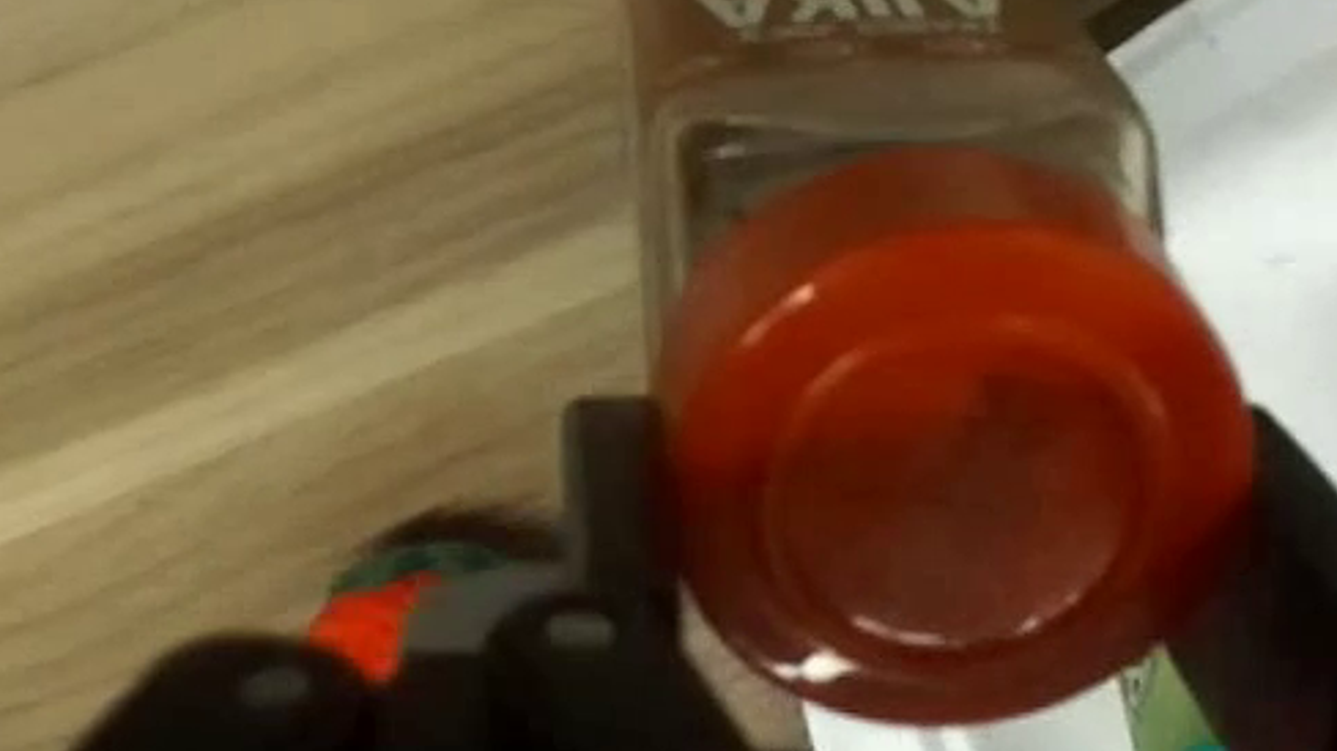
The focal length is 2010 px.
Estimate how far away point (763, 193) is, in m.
0.16
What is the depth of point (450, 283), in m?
0.30
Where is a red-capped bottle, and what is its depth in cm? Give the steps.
Pixel: (946, 387)
Endpoints: (652, 331), (1162, 259)
Size in the image = sqrt((1162 - 652)^2 + (331 - 259)^2) = 515 px
Actual size: about 3.8 cm
Depth = focal length * actual size / size in the image = 2010 * 3.8 / 515 = 14.8 cm
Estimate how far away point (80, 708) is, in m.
0.33
